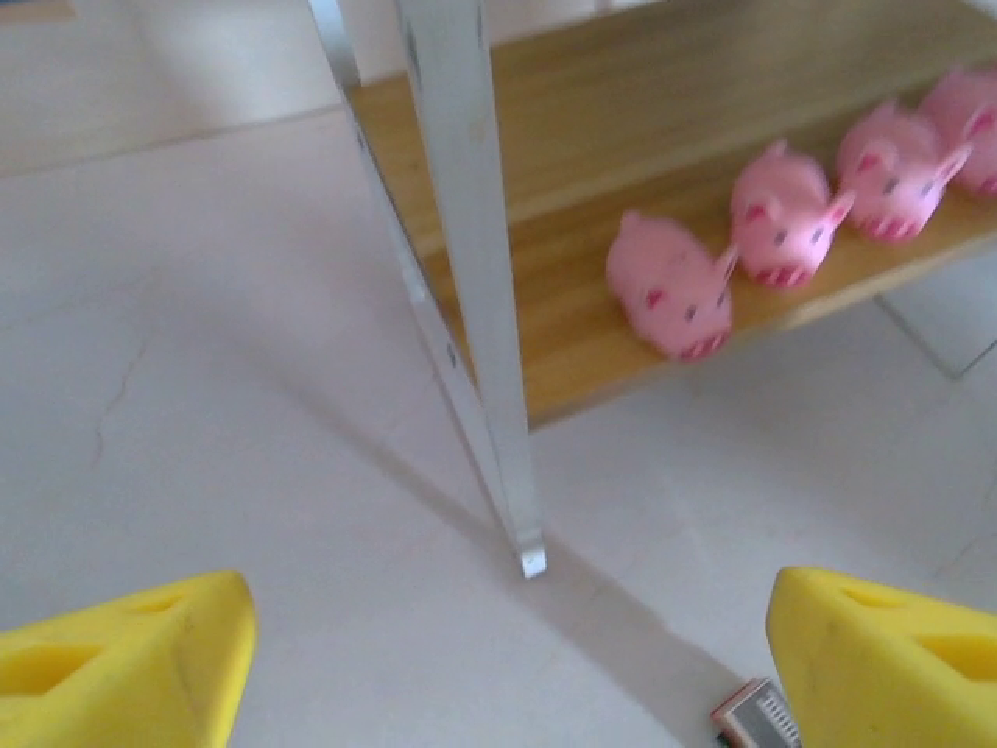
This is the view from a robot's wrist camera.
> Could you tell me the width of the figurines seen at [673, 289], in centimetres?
4.1 cm
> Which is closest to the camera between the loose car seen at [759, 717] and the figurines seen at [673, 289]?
the figurines
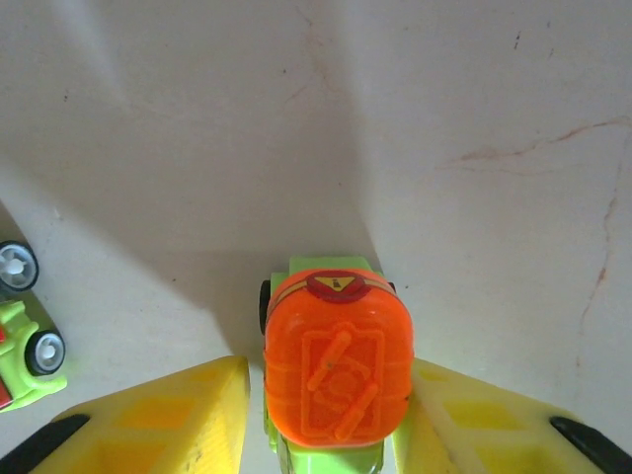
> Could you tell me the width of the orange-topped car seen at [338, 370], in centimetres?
2.4 cm
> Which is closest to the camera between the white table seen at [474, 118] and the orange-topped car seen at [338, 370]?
the orange-topped car
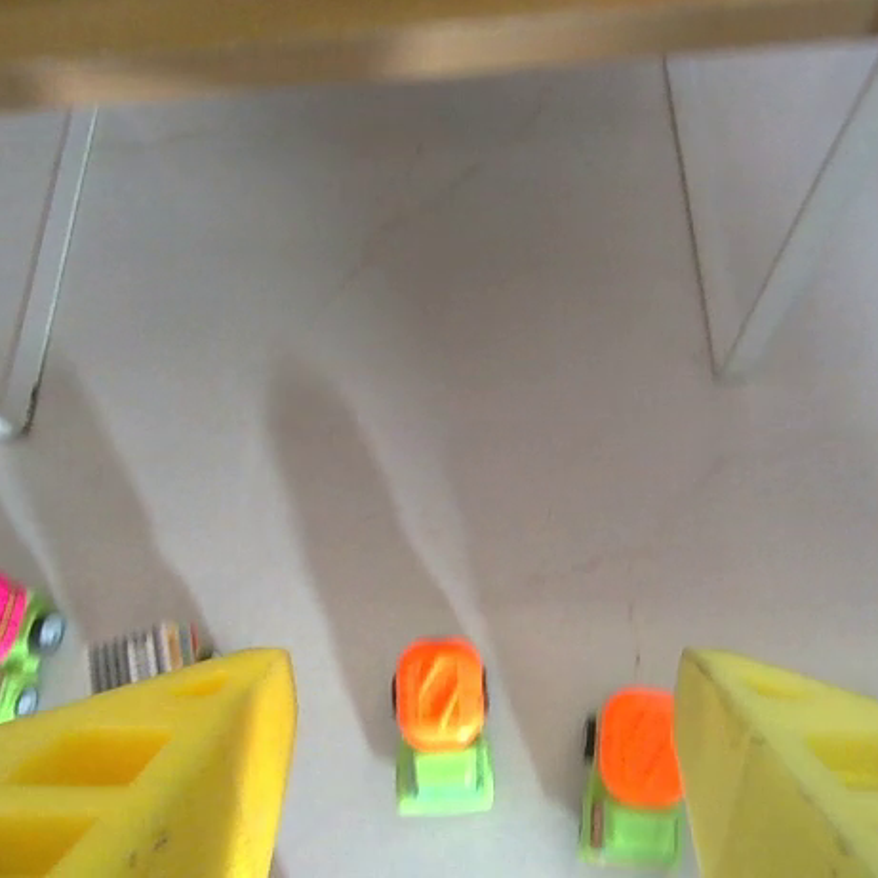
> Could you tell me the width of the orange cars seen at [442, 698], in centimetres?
2.5 cm
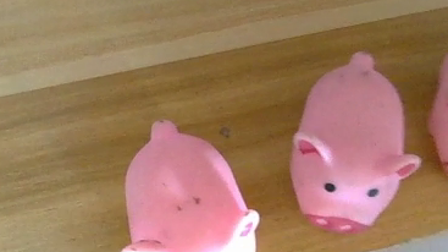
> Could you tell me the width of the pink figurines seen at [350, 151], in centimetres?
3.7 cm
